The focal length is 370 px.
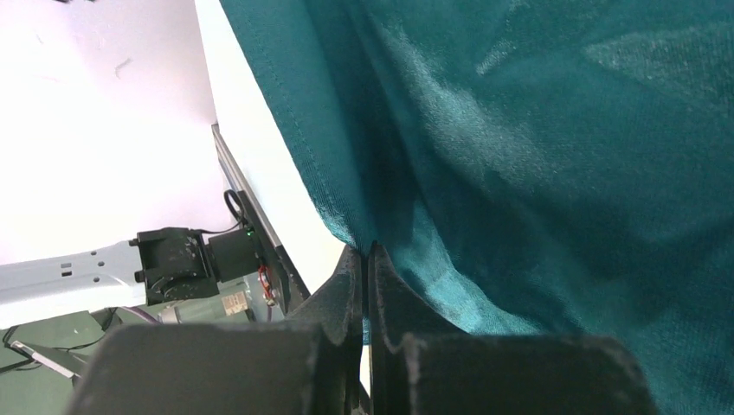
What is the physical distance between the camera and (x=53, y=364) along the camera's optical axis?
67.6 cm

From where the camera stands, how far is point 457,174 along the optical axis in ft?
0.41

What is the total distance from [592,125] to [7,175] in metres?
0.80

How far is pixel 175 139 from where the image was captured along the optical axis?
68.1cm

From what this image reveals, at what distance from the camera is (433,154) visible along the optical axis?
0.431 ft

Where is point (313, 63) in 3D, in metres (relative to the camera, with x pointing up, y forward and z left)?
(0.052, 0.134, 0.020)

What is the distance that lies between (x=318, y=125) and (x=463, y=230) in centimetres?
6.2

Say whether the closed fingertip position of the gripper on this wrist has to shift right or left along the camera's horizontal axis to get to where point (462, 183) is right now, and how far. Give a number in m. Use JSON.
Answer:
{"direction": "right", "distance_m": 0.032}

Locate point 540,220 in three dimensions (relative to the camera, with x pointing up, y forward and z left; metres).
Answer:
(-0.003, 0.099, -0.046)

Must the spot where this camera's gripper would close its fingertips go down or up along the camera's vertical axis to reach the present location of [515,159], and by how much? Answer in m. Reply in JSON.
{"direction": "up", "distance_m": 0.030}

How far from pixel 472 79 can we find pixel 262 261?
17.07 inches

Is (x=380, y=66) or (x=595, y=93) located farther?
(x=380, y=66)

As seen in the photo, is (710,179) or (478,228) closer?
(710,179)

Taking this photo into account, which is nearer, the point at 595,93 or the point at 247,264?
the point at 595,93

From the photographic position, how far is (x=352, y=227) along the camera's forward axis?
129 millimetres

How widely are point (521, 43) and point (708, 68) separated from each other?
0.04 metres

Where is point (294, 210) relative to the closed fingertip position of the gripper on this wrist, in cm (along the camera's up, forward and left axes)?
(1.4, 18.4, 6.6)

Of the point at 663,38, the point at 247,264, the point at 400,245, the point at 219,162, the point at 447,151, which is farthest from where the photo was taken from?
the point at 219,162

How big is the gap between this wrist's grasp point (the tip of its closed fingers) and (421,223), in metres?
0.03

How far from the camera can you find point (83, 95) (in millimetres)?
573

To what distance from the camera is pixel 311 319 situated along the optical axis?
0.08 meters

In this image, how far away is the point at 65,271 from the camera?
1.248 ft

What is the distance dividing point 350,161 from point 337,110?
0.79 inches

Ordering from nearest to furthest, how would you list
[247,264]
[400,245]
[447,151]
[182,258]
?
[447,151] → [400,245] → [182,258] → [247,264]

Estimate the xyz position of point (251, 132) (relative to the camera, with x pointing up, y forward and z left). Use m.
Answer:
(0.083, 0.409, 0.130)

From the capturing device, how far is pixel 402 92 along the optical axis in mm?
136

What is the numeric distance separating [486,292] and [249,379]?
0.11m
